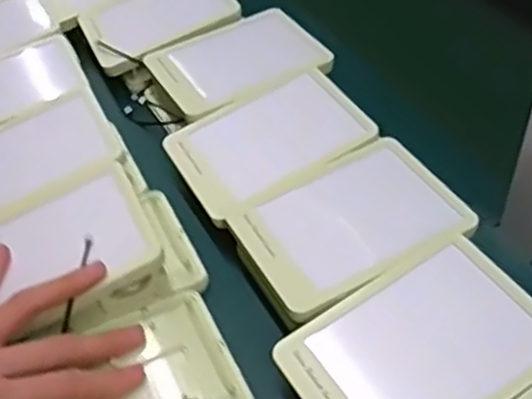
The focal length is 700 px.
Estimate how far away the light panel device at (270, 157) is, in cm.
52.1
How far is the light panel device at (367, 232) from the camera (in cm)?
45.3
